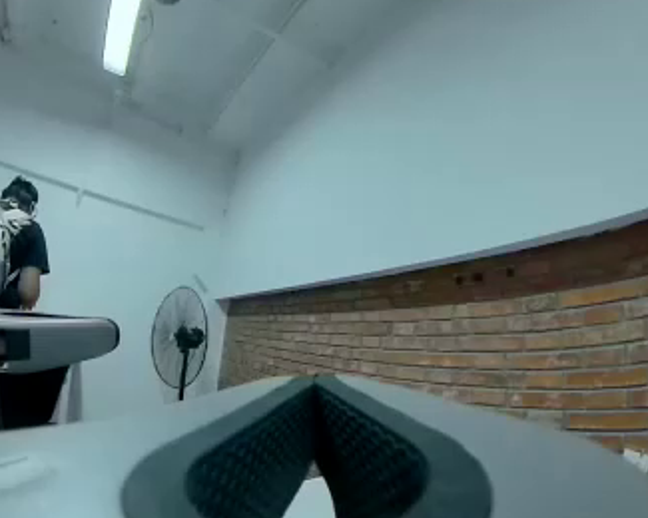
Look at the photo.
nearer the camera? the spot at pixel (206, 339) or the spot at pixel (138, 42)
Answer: spot at pixel (138, 42)
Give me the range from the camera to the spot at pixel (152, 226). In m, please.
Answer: 2.73
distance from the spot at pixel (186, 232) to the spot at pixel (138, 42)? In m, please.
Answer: 1.86
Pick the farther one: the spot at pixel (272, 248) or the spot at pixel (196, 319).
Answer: spot at pixel (196, 319)
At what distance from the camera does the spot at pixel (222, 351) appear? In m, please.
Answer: 2.86
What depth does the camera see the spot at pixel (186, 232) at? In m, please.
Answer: 2.94
